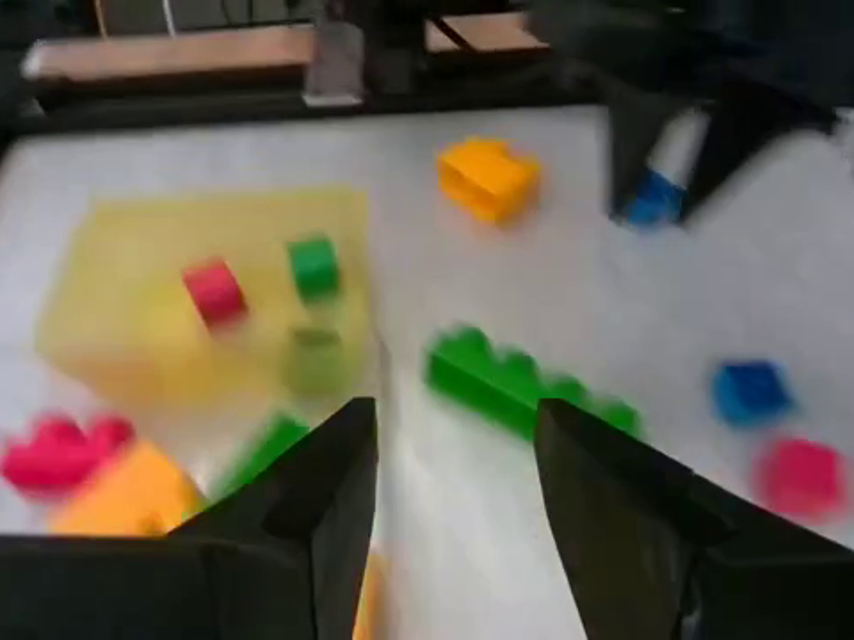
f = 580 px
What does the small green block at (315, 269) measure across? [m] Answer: 0.029
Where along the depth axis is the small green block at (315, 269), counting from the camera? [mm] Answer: 382
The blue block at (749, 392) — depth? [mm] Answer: 323
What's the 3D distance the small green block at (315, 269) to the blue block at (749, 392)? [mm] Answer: 270
